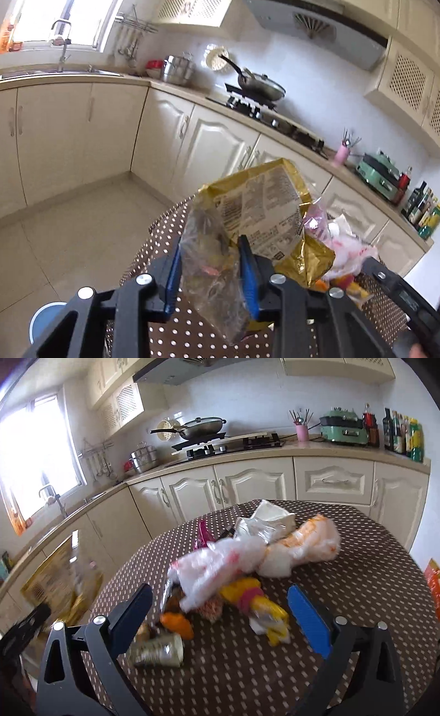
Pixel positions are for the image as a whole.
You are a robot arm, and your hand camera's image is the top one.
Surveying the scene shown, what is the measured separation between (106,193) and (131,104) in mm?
640

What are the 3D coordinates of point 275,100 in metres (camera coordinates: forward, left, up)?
(1.178, -0.364, 0.517)

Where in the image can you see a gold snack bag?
(262,202)

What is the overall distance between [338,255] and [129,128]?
1358 millimetres

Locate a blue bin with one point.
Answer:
[44, 317]

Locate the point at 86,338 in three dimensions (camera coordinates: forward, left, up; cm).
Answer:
(3.7, 4.4, -5.2)

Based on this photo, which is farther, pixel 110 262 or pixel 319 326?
pixel 110 262

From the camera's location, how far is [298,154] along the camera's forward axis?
34.69 inches

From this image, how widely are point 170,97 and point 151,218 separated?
78.9 centimetres

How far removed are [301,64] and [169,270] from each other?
1592 mm

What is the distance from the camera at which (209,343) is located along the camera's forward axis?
0.424 ft

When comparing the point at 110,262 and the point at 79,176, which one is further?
the point at 79,176

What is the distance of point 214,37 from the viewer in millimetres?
1430

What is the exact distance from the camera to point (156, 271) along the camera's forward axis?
0.276 ft

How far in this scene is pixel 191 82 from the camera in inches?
63.59

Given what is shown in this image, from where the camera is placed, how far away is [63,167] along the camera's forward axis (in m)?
0.879

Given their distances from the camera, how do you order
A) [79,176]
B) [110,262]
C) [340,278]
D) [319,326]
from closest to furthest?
[319,326], [340,278], [110,262], [79,176]

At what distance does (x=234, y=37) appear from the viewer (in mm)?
1323

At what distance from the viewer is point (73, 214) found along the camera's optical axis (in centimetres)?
94.6
